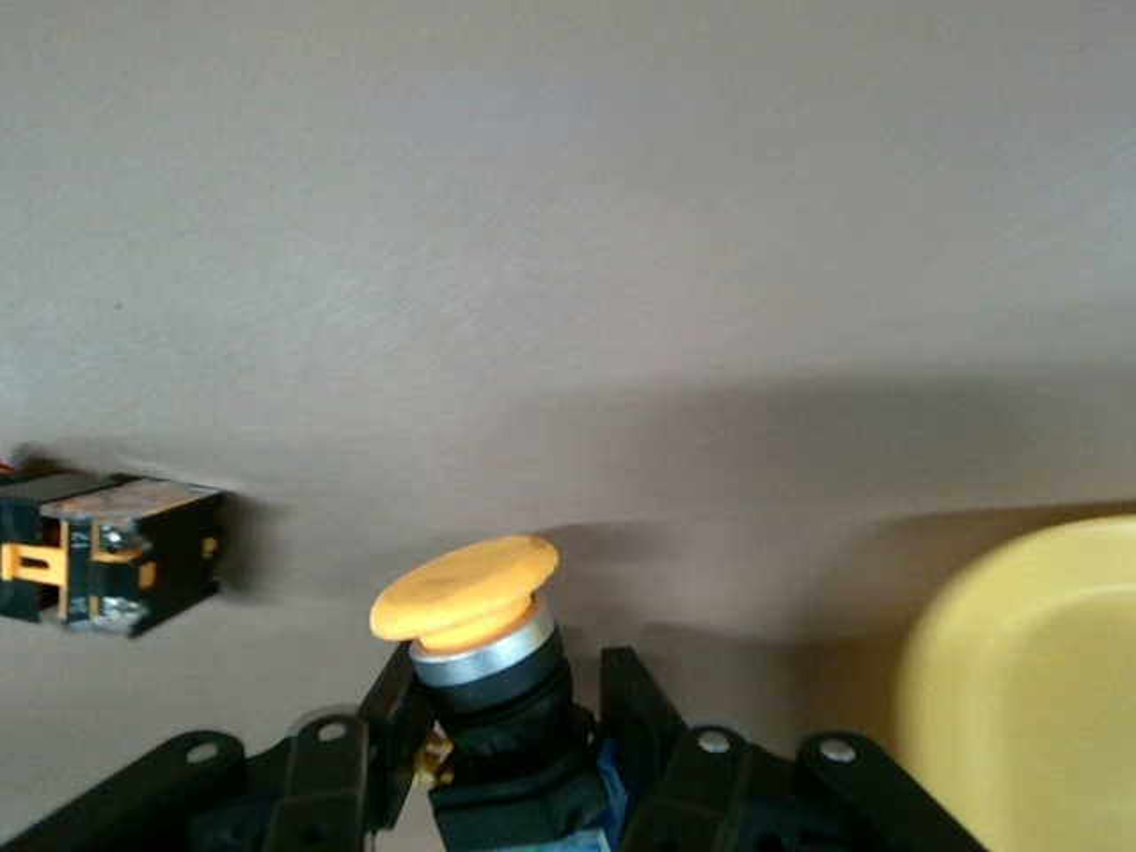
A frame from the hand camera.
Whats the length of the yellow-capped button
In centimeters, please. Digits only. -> 3.8
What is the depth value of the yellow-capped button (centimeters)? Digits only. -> 13.2
